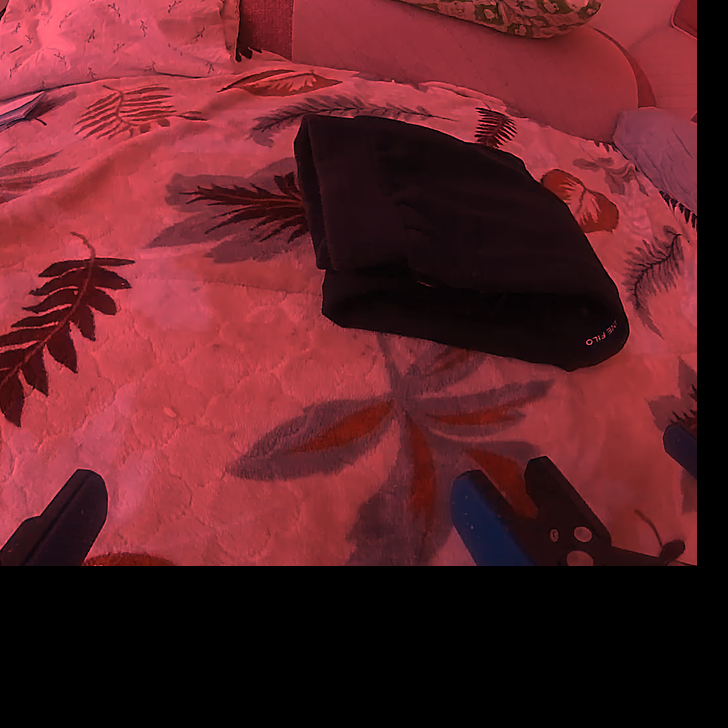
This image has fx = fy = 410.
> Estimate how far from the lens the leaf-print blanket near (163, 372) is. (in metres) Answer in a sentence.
Relative to the camera, the leaf-print blanket near (163, 372) sits at a depth of 0.169 meters.
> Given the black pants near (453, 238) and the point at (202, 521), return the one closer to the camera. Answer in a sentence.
Comparing the black pants near (453, 238) and the point at (202, 521), the smaller distance from the camera belongs to the point at (202, 521).
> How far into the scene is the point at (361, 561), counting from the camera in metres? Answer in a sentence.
The range from the camera to the point at (361, 561) is 0.131 meters.
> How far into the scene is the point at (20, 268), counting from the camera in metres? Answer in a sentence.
From the lens, the point at (20, 268) is about 0.187 meters away.
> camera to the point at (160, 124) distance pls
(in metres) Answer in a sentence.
From where the picture was taken, the point at (160, 124) is about 0.329 meters away.
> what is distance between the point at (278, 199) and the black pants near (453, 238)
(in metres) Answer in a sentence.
The distance from the point at (278, 199) to the black pants near (453, 238) is 0.137 meters.
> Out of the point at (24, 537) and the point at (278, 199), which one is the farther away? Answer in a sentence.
When the point at (24, 537) and the point at (278, 199) are compared by camera distance, the farther is the point at (278, 199).
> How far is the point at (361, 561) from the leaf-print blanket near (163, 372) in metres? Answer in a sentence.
The distance from the point at (361, 561) to the leaf-print blanket near (163, 372) is 0.120 meters.
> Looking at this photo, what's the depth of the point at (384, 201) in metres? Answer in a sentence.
Relative to the camera, the point at (384, 201) sits at a depth of 0.207 meters.
